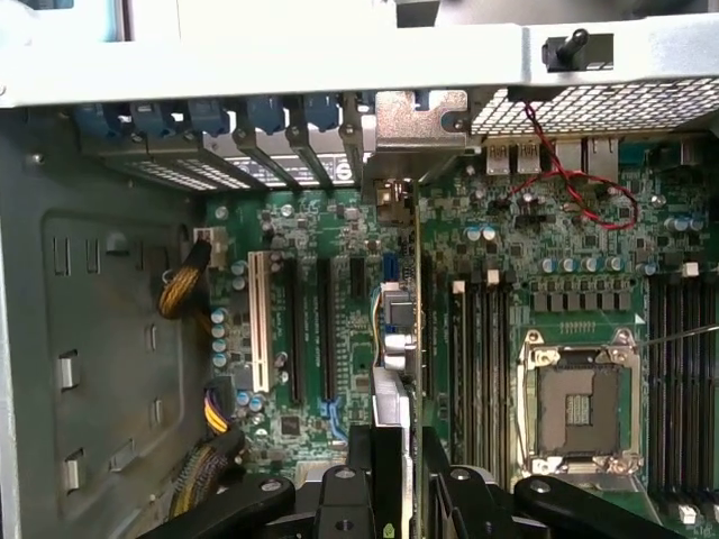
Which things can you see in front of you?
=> I can see a metal computer case, a green motherboard, a processor socket, memory slots, expansion slots, bundled cables, a thin red wire and an upright card.
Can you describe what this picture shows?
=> It shows the inside of an open computer case from above, with a green motherboard, slots, cables and a black gripper at a card standing on edge.
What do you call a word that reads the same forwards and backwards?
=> A palindrome
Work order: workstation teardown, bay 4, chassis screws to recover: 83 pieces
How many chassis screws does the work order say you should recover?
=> 83 pieces
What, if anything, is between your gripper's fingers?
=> A circuit board card, seen edge-on, is between my black fingers.
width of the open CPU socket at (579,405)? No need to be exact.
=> around 76 millimeters
